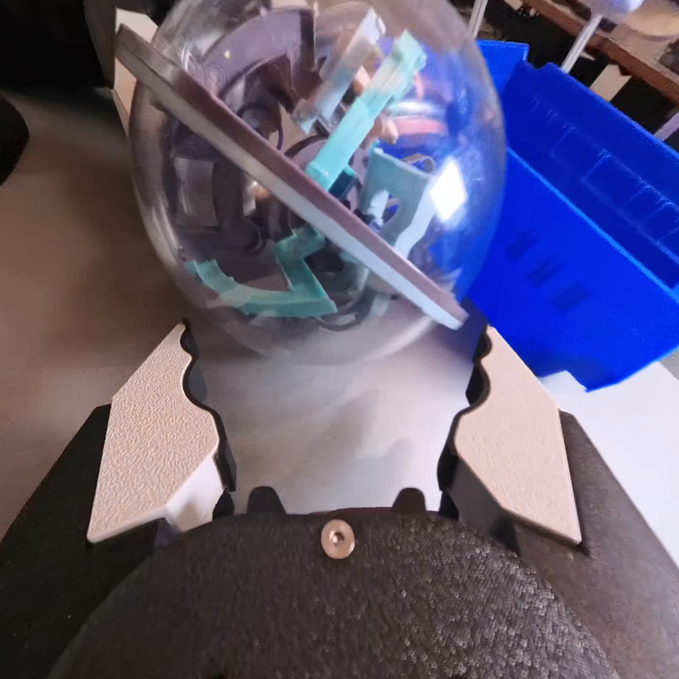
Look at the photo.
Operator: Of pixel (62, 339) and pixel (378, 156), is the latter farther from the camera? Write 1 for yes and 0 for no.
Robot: 0
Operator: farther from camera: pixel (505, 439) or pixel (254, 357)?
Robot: I think pixel (254, 357).
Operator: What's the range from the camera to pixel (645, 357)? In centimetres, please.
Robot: 16.1 cm or so.
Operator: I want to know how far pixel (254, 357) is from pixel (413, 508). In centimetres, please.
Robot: Best guess: 14.4 cm.
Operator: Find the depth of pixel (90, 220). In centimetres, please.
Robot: Pixel (90, 220) sits about 20.0 cm away.
